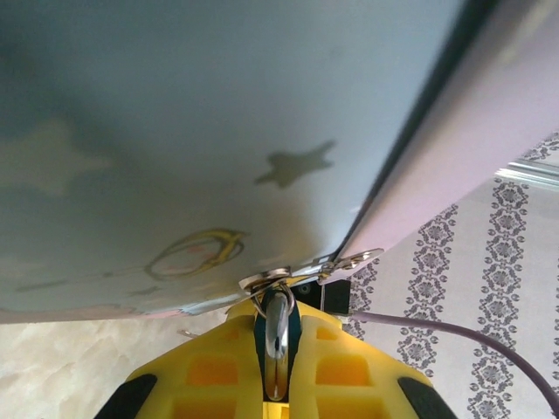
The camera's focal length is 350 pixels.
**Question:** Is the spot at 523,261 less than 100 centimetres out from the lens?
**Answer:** Yes.

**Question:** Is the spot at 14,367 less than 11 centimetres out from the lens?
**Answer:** No.

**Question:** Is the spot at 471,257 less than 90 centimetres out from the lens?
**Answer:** Yes.

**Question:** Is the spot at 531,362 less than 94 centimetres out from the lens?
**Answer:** Yes.

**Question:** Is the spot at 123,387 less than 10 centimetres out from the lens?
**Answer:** Yes.

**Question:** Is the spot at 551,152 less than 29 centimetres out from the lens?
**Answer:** No.

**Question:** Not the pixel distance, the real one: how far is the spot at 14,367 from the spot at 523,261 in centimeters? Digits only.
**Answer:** 80.8

